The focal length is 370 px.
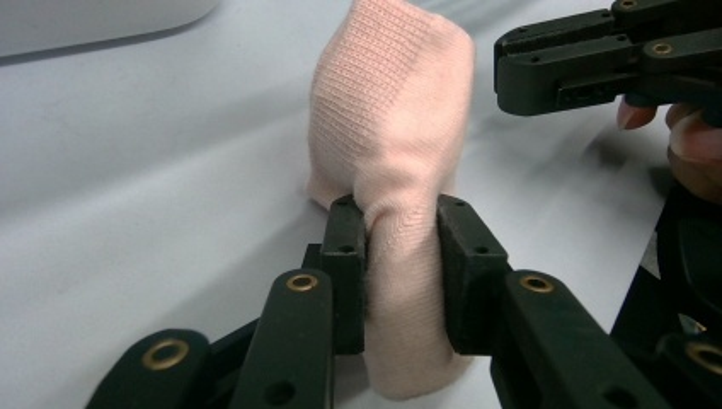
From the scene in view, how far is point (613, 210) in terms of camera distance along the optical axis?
18.0cm

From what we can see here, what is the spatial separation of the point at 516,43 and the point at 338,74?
8.4cm

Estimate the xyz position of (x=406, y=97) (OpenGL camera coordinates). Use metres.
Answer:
(0.010, 0.024, -0.082)

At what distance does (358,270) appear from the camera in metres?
0.072

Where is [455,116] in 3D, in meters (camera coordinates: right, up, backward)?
(0.022, 0.021, -0.086)

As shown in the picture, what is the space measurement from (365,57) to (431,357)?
0.224 feet

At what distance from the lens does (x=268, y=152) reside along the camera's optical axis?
4.73 inches

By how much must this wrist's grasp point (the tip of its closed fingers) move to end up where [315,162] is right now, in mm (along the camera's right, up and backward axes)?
(-21, 18, 19)

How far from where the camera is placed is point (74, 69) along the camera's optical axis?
10.7 cm

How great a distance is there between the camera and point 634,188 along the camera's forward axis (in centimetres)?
19.5

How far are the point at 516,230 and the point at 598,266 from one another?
0.045 meters

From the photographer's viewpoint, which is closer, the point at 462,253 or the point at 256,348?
the point at 256,348

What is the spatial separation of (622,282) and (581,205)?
0.122 feet

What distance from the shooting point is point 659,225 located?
7.45 inches

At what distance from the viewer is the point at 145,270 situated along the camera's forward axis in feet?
0.305

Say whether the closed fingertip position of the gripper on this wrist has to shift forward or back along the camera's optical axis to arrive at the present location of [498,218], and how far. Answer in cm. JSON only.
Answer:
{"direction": "forward", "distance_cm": 3.4}

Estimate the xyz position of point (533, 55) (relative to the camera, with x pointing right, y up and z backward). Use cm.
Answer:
(5.9, 5.1, -12.5)

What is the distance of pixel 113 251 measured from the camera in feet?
0.301

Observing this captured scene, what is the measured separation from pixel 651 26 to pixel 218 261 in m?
0.164

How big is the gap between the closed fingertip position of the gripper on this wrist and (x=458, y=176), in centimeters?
5.0

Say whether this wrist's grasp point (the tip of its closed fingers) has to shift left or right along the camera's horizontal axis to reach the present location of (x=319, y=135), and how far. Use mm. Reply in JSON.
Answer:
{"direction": "left", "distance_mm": 20}

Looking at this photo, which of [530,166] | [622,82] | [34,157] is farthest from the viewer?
[530,166]

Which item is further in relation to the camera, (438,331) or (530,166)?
(530,166)

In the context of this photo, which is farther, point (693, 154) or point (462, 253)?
point (693, 154)

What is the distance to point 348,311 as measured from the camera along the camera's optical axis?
75mm

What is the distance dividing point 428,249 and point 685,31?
0.130 meters

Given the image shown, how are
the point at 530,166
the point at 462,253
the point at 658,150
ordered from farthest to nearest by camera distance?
the point at 658,150
the point at 530,166
the point at 462,253
